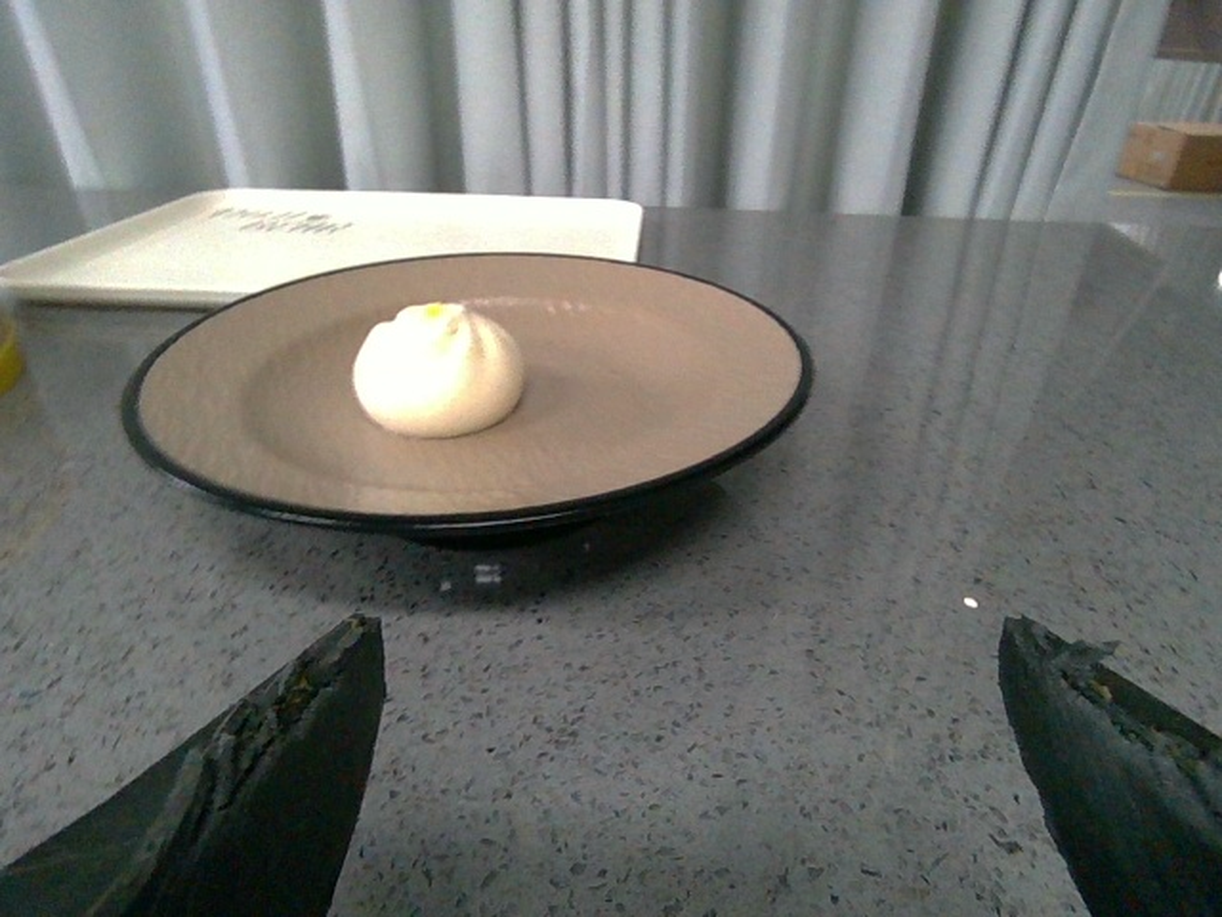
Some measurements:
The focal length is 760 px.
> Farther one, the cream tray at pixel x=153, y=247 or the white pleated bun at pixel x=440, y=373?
The cream tray is deeper.
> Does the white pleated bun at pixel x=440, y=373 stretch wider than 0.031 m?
yes
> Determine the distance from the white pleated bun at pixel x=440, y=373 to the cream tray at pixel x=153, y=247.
Looks like 43.2 cm.
